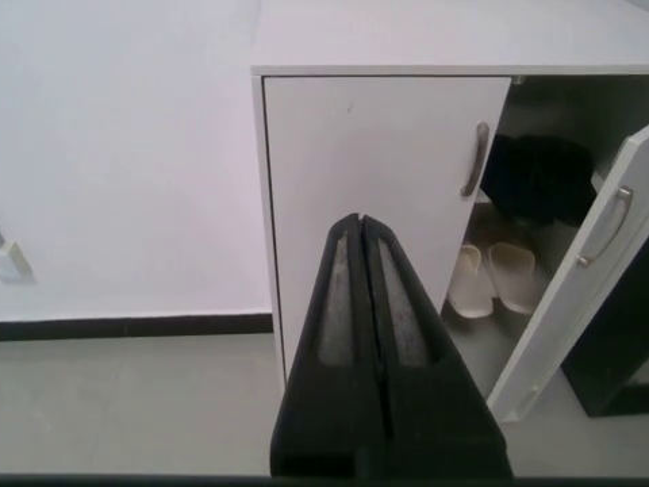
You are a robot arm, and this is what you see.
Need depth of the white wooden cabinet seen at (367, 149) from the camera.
Its depth is about 438 mm.

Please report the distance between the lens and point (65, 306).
Roughly 950 mm from the viewpoint.

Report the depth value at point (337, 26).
It's roughly 443 mm from the lens.

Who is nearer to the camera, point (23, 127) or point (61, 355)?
Point (23, 127) sits closer.

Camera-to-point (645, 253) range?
I'd estimate 730 mm.

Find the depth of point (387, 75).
About 393 mm from the camera.

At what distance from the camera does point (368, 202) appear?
About 484 mm.

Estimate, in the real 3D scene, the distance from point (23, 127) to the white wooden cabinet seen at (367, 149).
They're about 567 mm apart.

